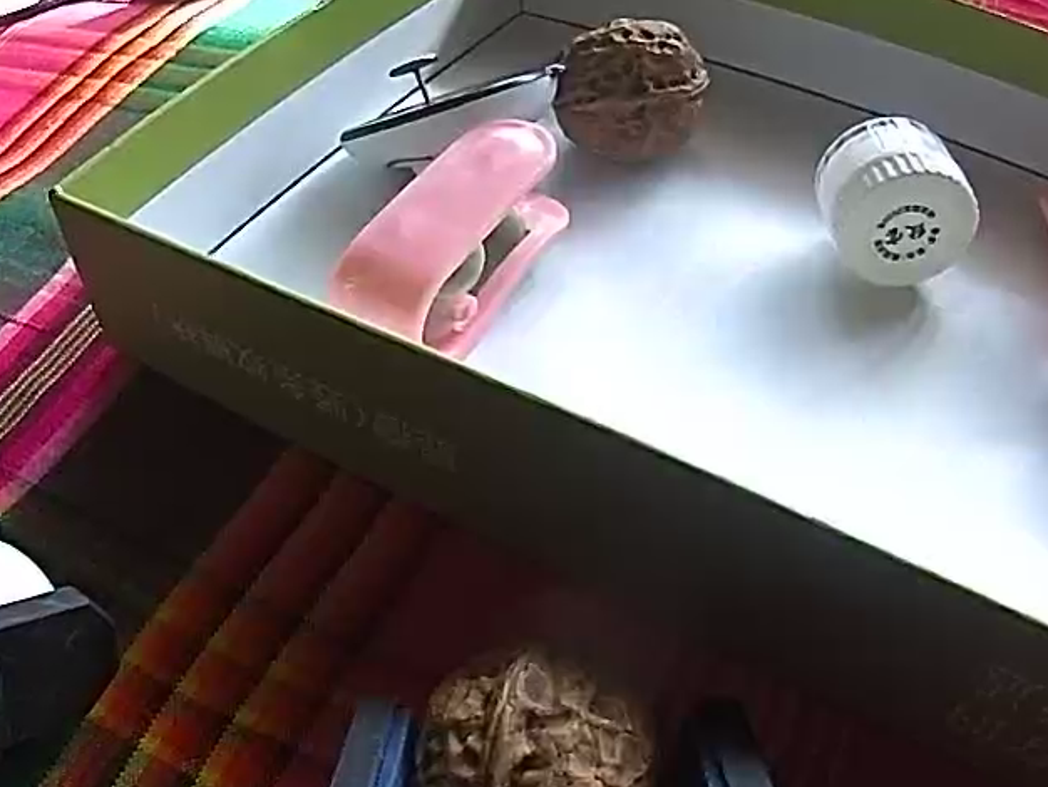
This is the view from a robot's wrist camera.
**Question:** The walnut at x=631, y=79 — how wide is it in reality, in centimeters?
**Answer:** 2.8 centimeters

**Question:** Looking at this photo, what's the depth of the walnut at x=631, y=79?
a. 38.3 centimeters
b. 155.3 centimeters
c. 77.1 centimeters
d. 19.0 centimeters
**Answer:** d

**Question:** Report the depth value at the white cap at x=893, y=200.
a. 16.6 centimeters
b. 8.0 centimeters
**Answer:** a

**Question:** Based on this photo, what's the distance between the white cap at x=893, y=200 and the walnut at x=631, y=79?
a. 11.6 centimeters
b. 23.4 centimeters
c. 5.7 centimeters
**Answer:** c

